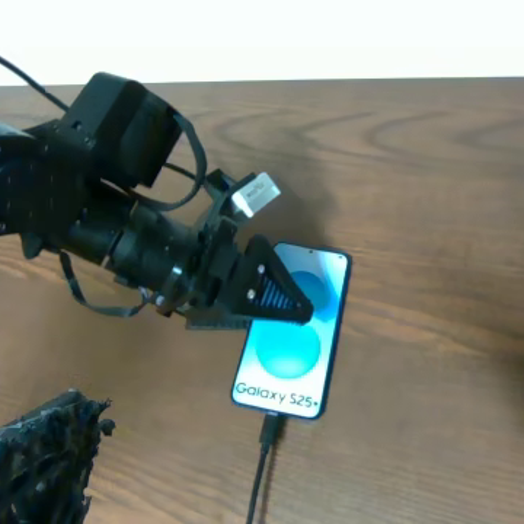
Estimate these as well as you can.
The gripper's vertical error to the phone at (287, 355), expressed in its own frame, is 17 centimeters down.
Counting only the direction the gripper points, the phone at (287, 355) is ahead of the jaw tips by 26 centimeters.
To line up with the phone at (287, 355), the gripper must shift left.
